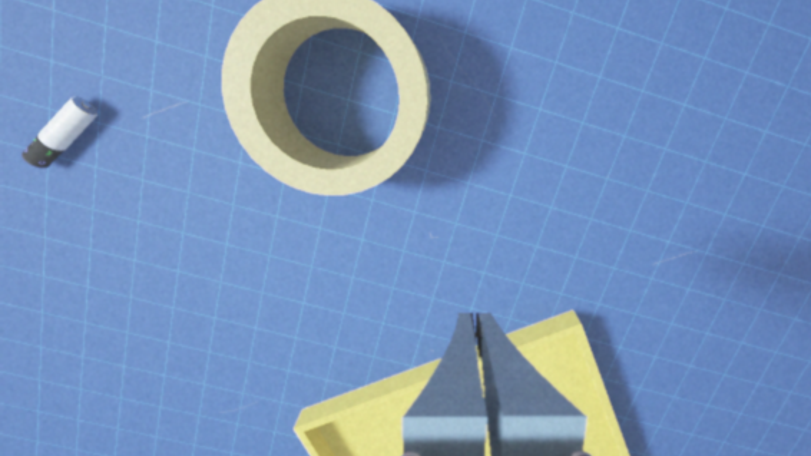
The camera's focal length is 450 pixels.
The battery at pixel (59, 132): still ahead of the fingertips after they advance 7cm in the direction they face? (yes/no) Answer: yes
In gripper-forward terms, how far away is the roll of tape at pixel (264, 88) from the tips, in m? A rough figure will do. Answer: Only counting the approach direction, the roll of tape at pixel (264, 88) is forward of the fingertip plane by 0.11m.
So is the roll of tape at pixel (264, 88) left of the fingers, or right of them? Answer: Relative to the end effector, the roll of tape at pixel (264, 88) falls on the left.
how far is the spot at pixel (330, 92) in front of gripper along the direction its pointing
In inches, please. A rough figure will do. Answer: In the gripper's forward direction, the gap from the tips to the spot at pixel (330, 92) measures 6in.
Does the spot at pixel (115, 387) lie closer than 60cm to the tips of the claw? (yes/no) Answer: yes
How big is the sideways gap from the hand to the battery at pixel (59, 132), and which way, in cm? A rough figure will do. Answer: The sideways correction needed to align the end effector with the battery at pixel (59, 132) is 24cm to the left.
